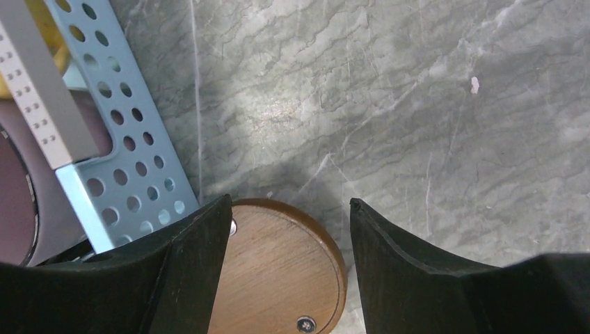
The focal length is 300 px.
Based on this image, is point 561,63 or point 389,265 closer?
point 389,265

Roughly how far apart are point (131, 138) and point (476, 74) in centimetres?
18.5

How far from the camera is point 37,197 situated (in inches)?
4.61

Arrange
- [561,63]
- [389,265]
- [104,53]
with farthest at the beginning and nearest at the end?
[104,53] → [561,63] → [389,265]

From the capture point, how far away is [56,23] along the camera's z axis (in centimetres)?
13.9

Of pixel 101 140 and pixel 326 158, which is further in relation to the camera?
pixel 326 158

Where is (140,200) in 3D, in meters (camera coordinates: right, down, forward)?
(-0.083, 0.018, 0.156)

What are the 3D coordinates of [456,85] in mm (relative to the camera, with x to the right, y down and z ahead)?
(80, -41, 154)

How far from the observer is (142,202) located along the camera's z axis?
0.156 meters

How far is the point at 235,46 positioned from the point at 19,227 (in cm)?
13.2

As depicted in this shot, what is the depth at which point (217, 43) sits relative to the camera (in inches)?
6.89

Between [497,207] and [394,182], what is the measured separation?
57mm

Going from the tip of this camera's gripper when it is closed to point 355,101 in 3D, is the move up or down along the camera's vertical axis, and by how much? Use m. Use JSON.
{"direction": "up", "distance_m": 0.054}

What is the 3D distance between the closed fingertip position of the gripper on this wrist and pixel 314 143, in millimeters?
45

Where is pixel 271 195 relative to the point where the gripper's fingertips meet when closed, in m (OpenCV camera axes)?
(-0.013, 0.000, 0.044)

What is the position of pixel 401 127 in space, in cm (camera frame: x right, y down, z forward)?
(5.5, -2.1, 16.5)

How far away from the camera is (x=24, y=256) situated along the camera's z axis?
0.413 ft

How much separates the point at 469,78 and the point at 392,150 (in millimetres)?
52

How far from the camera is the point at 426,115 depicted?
16.0cm

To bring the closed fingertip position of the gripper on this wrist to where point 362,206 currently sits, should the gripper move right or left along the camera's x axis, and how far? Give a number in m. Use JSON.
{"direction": "right", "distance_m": 0.032}

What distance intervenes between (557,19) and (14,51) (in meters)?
0.224

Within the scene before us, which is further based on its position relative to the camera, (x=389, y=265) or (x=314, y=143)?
(x=314, y=143)

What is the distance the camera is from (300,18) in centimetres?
16.2

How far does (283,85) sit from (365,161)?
2.52 inches

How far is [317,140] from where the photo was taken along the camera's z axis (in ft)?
0.582

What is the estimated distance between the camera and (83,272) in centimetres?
5.0

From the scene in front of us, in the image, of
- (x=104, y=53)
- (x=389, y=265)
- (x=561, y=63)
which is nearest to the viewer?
(x=389, y=265)
